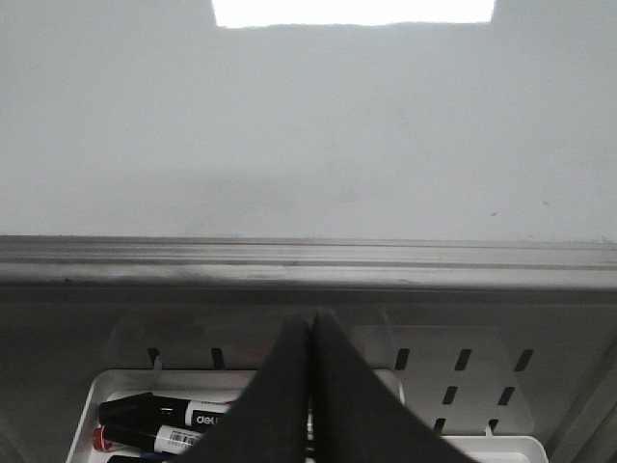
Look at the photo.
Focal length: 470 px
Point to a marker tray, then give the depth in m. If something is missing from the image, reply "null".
(117, 387), 0.322 meters
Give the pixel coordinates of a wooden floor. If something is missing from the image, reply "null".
null
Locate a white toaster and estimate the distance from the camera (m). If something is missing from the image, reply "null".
null
